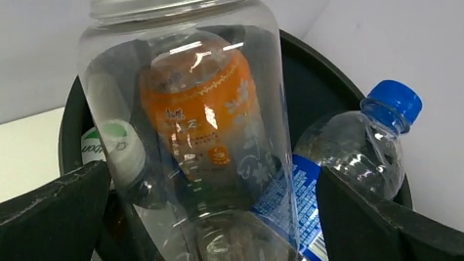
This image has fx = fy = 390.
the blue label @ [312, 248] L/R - right
